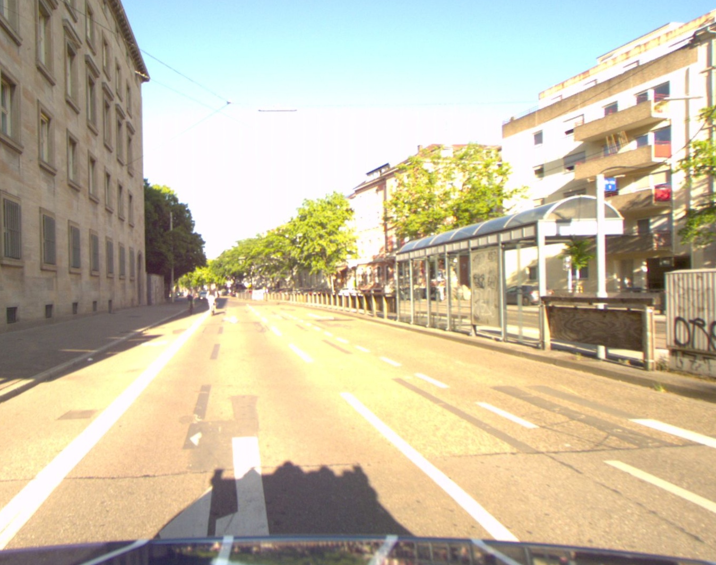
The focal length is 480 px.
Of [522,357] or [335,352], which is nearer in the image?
[522,357]

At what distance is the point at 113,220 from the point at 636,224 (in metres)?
34.6

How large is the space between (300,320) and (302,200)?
157 feet

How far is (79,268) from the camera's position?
20401 millimetres

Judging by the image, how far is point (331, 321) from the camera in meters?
21.8

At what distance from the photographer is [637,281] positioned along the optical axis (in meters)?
38.4

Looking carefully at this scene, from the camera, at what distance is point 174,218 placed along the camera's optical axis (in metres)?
54.3

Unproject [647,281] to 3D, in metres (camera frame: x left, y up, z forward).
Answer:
(-17.93, -0.03, 38.12)

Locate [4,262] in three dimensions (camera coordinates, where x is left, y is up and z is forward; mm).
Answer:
(11176, 669, 13024)

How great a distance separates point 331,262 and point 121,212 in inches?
1503

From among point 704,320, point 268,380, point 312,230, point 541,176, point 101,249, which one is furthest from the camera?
point 312,230

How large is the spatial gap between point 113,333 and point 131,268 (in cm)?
1864

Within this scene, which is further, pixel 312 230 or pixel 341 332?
pixel 312 230

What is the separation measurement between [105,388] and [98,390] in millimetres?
190

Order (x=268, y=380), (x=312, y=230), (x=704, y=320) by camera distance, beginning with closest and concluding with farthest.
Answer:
(x=704, y=320) < (x=268, y=380) < (x=312, y=230)

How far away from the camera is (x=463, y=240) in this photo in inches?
562

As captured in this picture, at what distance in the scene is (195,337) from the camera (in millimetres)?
15543

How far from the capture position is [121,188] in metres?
30.5

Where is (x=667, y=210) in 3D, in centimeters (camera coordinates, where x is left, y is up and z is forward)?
(-1833, 444, 3686)

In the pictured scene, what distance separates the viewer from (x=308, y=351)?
12.4m

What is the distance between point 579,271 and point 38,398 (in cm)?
3605

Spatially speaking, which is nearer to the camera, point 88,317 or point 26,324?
point 26,324

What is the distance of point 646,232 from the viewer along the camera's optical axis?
38.5 metres
